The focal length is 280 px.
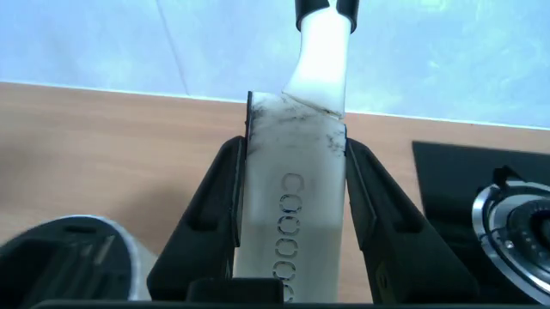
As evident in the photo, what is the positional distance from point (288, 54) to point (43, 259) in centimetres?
46.4

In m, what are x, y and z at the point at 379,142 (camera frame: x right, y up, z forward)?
(0.221, 0.023, 0.586)

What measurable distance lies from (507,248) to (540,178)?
18.6 cm

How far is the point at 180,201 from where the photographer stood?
51.5 cm

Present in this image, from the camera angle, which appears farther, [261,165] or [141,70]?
[141,70]

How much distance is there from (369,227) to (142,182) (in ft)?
1.786

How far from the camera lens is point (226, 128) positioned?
63.0 centimetres

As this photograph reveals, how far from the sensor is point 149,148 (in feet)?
2.021

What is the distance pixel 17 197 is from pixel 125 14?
0.412 meters

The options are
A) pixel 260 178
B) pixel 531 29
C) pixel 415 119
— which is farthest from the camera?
pixel 415 119

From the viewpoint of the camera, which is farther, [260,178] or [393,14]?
[393,14]

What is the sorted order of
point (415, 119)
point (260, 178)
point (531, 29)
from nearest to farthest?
point (260, 178)
point (531, 29)
point (415, 119)

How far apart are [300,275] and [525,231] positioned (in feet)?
1.550

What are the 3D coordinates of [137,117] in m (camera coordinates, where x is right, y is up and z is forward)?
(-0.335, 0.088, 0.688)

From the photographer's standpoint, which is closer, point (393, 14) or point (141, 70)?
point (393, 14)

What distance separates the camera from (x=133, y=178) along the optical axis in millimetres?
560

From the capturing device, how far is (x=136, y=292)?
0.219 m

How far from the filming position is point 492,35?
0.449 meters

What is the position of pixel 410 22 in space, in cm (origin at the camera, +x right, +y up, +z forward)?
(22.2, 21.2, 45.4)

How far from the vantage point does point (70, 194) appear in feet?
1.765

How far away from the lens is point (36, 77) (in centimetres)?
71.9

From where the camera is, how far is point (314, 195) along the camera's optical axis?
120 millimetres

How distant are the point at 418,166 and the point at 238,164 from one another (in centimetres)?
52.4
